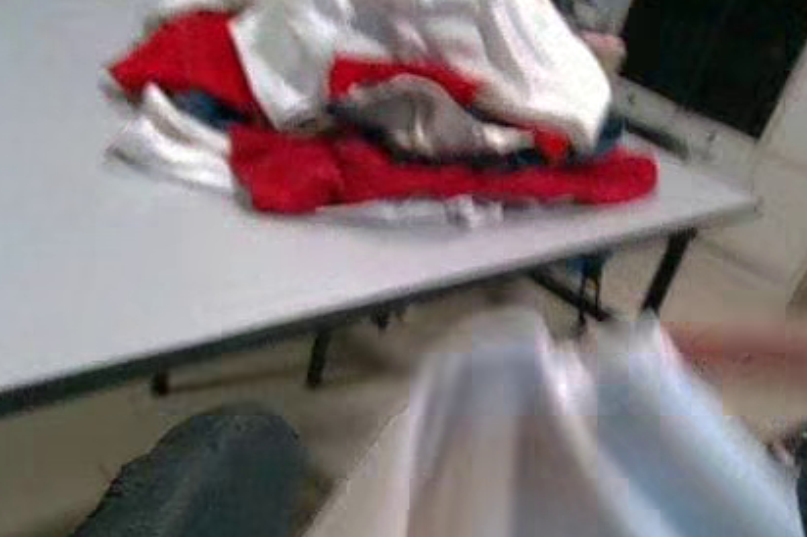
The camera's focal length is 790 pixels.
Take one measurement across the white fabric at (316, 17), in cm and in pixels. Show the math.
Actual span ≈ 41.9 cm
Edges: (164, 7), (576, 36)
Span in the image = √((576 - 164)² + (36 - 7)²) = 413 px
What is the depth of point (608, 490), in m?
0.133
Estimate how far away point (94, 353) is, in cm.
37.4
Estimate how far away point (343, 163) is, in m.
0.600
